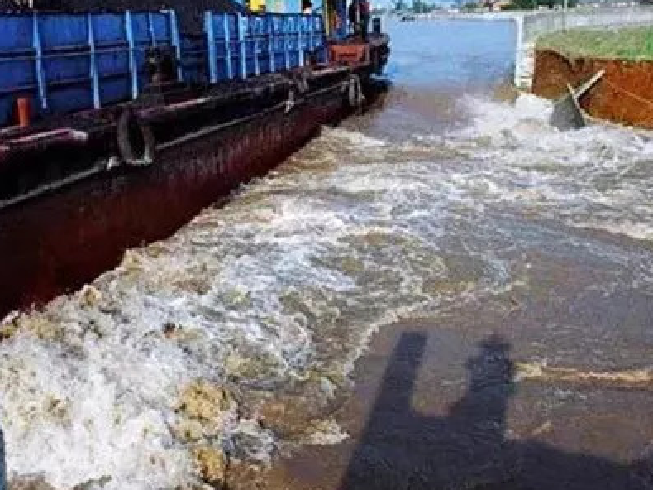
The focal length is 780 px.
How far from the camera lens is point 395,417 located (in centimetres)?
619

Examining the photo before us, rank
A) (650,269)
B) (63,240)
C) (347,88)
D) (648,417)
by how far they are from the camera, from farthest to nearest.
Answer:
(347,88) → (650,269) → (63,240) → (648,417)

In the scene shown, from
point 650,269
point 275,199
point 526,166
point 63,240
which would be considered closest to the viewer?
point 63,240

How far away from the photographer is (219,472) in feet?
17.0

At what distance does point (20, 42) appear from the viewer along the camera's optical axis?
8811 mm

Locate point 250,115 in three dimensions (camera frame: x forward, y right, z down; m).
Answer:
(14.31, -1.46, -2.40)

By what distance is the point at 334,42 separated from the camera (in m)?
27.5

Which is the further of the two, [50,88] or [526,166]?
[526,166]

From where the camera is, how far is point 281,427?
5.92 m

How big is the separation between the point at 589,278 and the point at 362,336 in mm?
3260

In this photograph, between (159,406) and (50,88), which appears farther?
(50,88)

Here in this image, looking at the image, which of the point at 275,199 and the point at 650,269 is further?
the point at 275,199

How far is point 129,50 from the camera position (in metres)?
11.3

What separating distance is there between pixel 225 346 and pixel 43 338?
173 centimetres

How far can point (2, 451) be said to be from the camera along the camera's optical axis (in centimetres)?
253

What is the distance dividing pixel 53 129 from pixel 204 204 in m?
4.08

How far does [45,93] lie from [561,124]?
1529 cm

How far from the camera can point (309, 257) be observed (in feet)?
33.2

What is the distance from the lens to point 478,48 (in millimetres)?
56168

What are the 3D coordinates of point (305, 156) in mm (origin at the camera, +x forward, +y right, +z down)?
(17717, -578, -2000)

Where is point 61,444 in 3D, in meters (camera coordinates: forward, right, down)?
(5.40, -1.92, 1.45)

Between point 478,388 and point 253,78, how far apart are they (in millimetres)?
11322

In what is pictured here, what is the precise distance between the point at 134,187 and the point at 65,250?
5.45ft
